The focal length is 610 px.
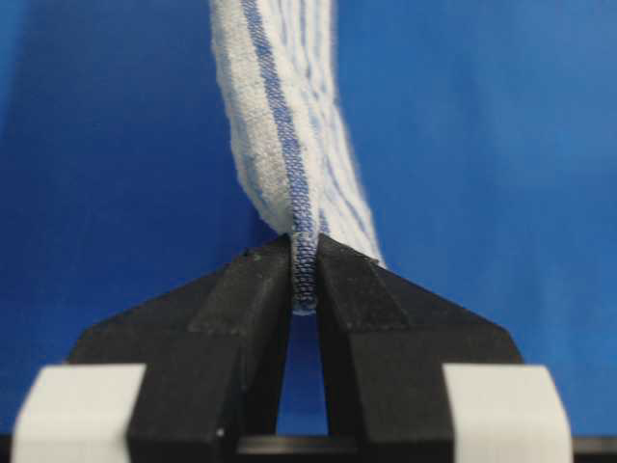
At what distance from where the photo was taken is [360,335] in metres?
0.09

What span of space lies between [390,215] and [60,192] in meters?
0.17

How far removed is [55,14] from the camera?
0.34 metres

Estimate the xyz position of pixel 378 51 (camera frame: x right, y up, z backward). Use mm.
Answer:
(48, 104, -363)

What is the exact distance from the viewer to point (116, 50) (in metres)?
0.34

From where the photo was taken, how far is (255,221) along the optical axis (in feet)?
1.02

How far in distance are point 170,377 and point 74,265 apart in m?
0.23

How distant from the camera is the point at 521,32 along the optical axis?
388 mm

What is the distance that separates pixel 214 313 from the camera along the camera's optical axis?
10.1 centimetres

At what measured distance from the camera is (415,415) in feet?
0.25

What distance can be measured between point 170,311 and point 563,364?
0.27 m

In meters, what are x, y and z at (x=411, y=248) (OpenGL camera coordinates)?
(0.059, -0.011, -0.321)

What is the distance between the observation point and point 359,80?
35.4 centimetres

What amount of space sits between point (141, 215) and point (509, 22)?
0.26 m

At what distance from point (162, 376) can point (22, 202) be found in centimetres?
25.0

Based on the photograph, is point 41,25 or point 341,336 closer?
point 341,336

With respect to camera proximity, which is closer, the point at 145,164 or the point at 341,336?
the point at 341,336

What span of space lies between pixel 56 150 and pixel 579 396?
0.29 m

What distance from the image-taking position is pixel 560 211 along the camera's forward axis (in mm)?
344

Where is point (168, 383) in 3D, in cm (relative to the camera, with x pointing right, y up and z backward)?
(-1.6, -1.9, -7.7)
